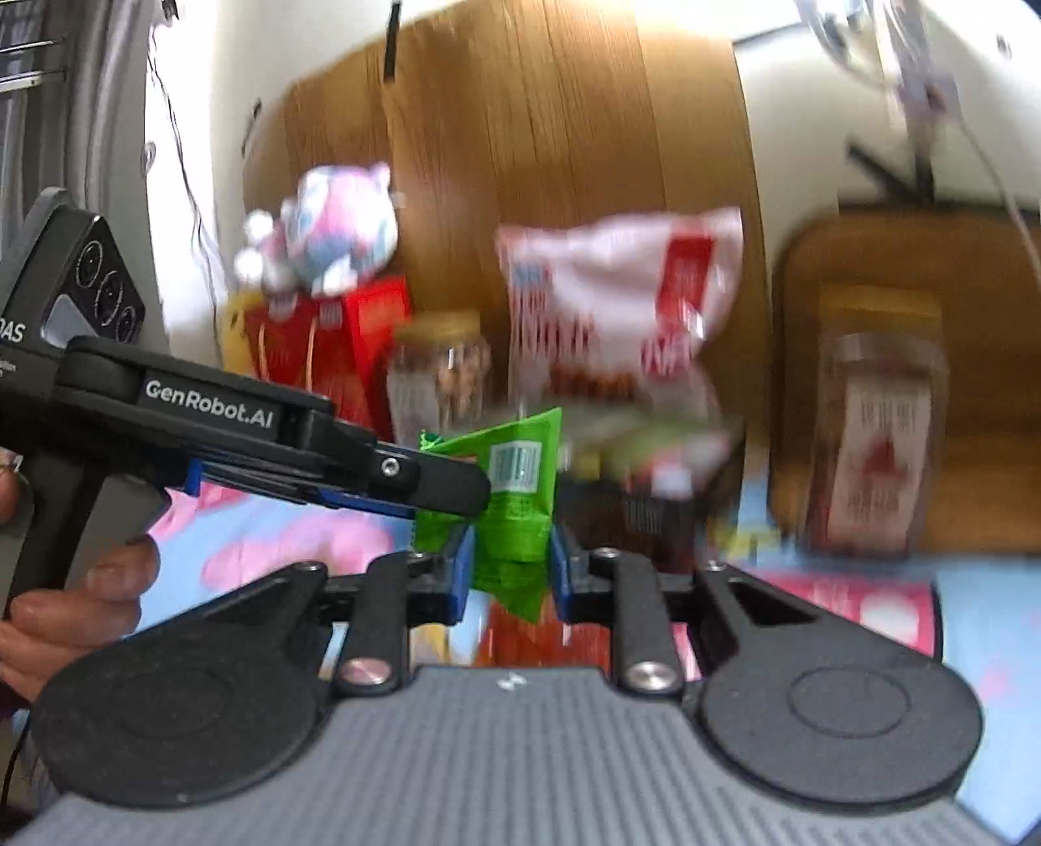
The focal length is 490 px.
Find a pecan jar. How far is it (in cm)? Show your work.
Pixel: (439, 368)
Edge pixels: (387, 381), (488, 376)
Span in pixels = sqrt((488 - 387)**2 + (381 - 376)**2) = 101 px
Actual span ~ 10.0 cm
Distance from the camera = focal length * actual span / span in pixels = 490 * 10.0 / 101 = 48.5 cm
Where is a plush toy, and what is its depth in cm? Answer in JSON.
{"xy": [334, 236], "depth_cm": 47.1}
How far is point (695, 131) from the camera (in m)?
0.357
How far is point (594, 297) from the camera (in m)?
0.406
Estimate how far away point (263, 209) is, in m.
0.669
